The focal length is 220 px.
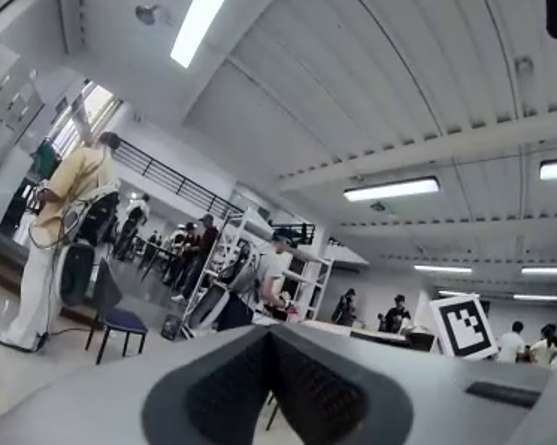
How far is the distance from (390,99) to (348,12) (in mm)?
831

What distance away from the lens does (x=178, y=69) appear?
2026mm

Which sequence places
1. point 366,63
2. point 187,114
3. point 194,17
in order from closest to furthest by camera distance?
point 194,17, point 366,63, point 187,114

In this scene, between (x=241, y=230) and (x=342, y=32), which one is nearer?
(x=342, y=32)

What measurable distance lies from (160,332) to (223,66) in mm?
3168

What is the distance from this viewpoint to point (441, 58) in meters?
1.227

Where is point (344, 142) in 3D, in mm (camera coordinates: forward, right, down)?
(2483, 764, -915)

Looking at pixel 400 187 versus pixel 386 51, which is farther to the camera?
pixel 400 187

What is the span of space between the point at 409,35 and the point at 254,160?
2.676 metres

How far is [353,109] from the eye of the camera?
2007 millimetres

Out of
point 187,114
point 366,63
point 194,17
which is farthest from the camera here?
point 187,114

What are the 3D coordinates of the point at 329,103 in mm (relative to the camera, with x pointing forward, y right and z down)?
(2040, 509, -1158)

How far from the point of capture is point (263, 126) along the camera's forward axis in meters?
2.646

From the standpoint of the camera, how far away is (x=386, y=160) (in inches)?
92.46

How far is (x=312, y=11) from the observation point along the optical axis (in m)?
1.244

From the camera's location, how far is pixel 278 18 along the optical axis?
1.365 m

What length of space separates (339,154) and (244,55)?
157.8 cm

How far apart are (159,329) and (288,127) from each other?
119.48 inches

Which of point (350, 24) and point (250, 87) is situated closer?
point (350, 24)

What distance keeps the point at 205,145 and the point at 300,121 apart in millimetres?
1526

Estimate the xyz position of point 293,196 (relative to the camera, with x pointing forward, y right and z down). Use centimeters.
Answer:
(387.6, 26.2, -45.1)

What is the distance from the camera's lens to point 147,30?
158.3 centimetres

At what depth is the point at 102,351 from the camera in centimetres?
121.3
